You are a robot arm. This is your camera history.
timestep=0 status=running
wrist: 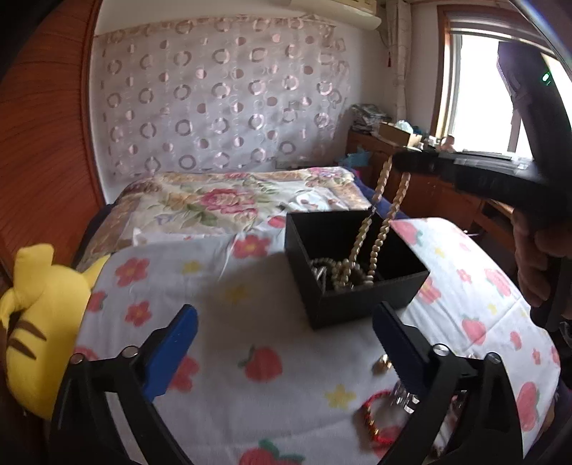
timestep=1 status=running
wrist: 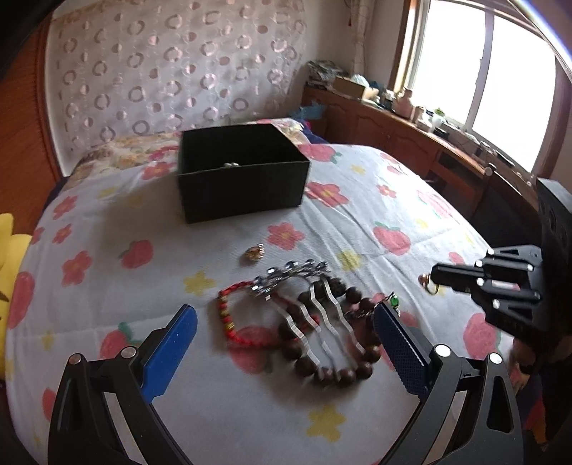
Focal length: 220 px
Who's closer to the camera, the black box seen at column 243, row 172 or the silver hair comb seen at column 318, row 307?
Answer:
The silver hair comb.
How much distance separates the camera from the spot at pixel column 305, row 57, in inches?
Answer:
62 in.
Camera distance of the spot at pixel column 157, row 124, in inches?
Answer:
59 in.
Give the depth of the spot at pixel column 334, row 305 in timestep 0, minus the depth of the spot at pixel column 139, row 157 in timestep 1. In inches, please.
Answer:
-26 in.
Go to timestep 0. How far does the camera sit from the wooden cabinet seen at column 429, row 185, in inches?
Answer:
50 in.
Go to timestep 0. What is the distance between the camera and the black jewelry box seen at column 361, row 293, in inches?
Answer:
7 in.
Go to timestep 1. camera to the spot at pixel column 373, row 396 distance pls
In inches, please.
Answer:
5 in.
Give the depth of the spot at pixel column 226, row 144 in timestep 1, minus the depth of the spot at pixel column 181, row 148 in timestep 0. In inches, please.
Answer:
-54 in.
